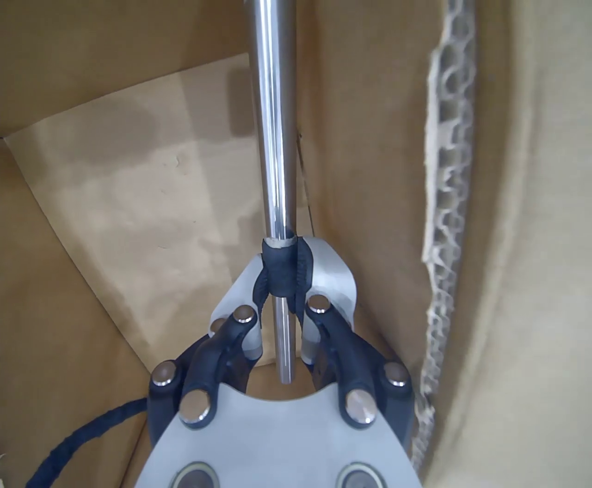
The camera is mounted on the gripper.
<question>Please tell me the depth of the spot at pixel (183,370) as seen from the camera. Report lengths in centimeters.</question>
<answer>Depth: 7.2 cm.</answer>
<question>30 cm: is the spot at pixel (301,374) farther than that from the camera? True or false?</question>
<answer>False</answer>
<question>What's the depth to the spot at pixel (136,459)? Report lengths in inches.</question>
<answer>7.8 in, roughly.</answer>
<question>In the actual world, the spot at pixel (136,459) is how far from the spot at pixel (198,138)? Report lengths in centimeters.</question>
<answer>The distance is about 29.3 cm.</answer>
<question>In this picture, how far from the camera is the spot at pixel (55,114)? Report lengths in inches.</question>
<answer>Depth: 5.6 in.</answer>
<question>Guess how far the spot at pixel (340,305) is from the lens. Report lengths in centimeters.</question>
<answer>It's roughly 9.3 cm from the lens.</answer>
